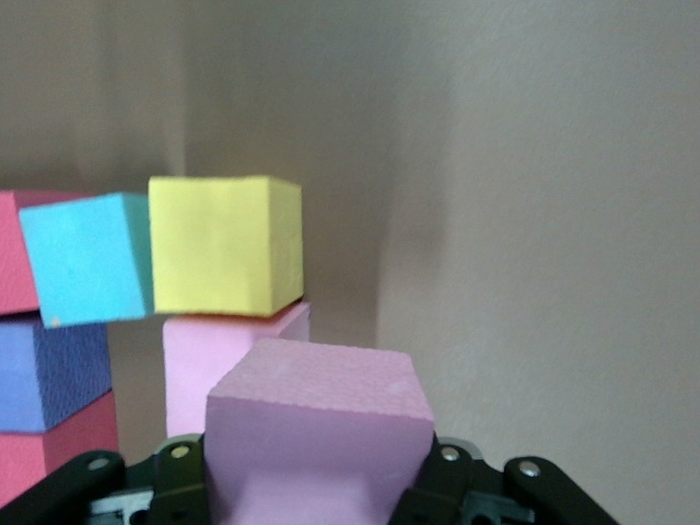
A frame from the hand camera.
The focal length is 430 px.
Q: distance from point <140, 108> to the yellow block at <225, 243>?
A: 4.9in.
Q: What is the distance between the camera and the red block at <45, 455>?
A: 8.9in.
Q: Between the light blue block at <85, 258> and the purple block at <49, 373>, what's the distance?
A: 2.9in.
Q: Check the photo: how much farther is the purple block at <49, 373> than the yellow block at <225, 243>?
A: 1.3in.
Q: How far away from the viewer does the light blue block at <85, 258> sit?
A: 8.2in.
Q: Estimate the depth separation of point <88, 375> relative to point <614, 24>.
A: 1.7in.
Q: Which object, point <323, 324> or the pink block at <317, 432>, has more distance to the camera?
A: Point <323, 324>.
